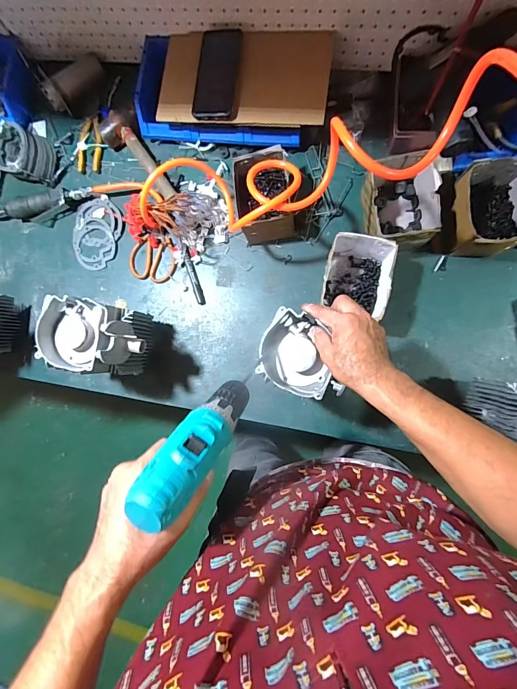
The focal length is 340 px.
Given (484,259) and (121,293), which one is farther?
(121,293)

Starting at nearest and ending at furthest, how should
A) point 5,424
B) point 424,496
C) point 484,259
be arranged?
point 424,496 → point 484,259 → point 5,424

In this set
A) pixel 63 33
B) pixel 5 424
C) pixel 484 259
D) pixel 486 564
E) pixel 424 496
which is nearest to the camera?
pixel 486 564

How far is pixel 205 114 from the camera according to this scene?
64.4 centimetres

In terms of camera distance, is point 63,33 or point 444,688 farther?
point 63,33

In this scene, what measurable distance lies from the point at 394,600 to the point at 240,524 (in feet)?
0.60

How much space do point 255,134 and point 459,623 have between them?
2.528 ft

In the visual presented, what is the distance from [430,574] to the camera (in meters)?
0.20

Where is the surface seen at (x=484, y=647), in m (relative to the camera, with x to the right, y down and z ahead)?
(0.107, 0.143, 0.162)

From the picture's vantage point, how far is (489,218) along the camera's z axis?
0.64m

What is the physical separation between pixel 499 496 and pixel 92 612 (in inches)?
14.51

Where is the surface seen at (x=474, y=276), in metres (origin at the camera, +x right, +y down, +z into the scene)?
(0.418, -0.131, 0.661)

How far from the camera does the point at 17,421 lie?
1.53 metres

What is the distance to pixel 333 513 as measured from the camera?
31.7cm

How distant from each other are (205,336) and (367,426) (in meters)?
0.38

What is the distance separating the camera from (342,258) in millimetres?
687

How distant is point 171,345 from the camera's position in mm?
730

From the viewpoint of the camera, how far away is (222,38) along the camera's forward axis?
64.4 cm

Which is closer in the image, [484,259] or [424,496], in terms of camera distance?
[424,496]

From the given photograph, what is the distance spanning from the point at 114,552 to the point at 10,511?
166.0 centimetres

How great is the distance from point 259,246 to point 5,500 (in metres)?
1.66

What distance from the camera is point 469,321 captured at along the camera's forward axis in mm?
659

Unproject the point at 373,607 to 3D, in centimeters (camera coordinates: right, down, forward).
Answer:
(6.5, 14.9, 19.3)
